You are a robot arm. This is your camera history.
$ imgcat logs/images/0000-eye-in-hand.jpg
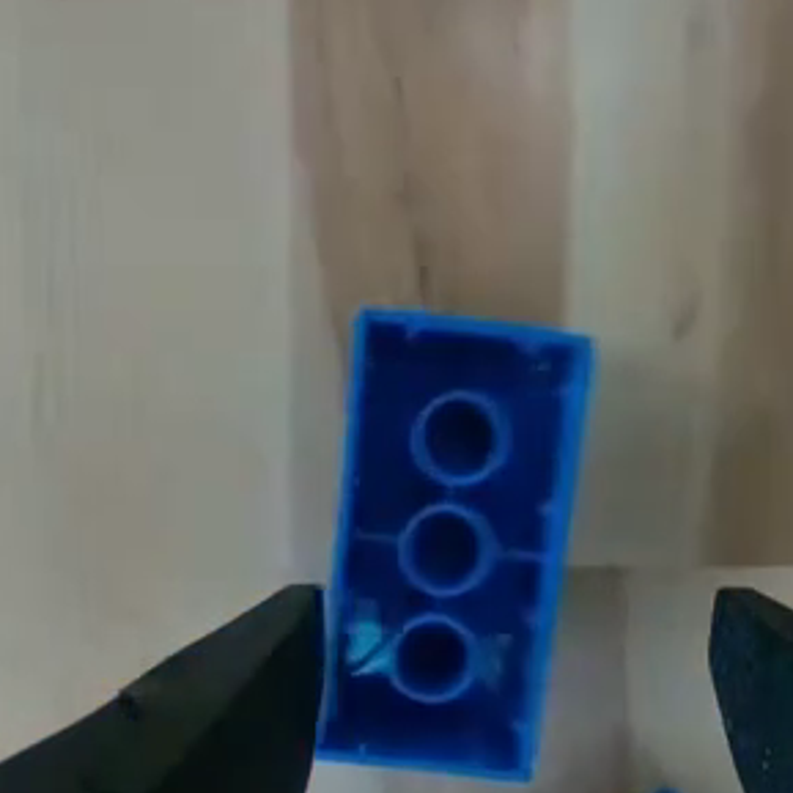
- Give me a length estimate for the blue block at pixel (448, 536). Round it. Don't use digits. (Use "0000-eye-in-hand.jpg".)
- Six centimetres
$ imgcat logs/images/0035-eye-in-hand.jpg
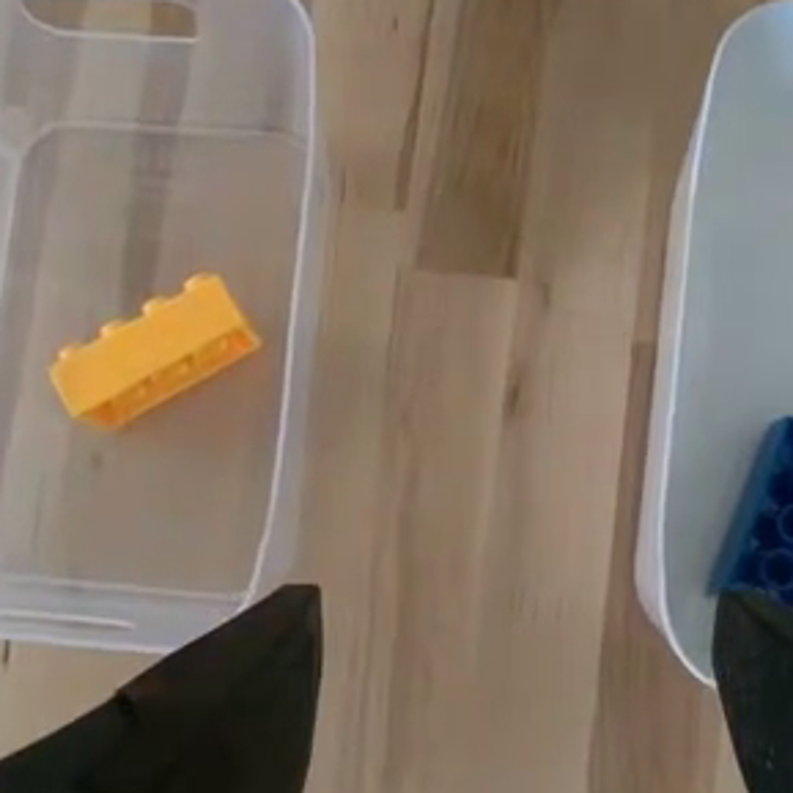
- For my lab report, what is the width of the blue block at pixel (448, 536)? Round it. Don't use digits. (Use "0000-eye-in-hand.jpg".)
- Three centimetres
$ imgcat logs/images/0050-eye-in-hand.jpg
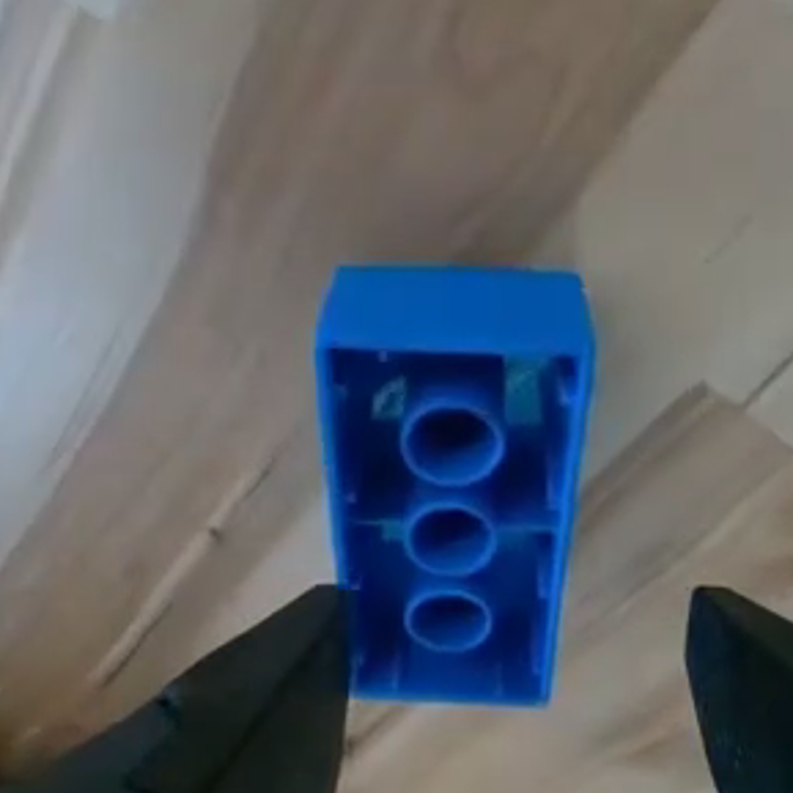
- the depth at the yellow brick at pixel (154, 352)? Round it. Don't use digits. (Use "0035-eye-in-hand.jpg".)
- Twenty-nine centimetres
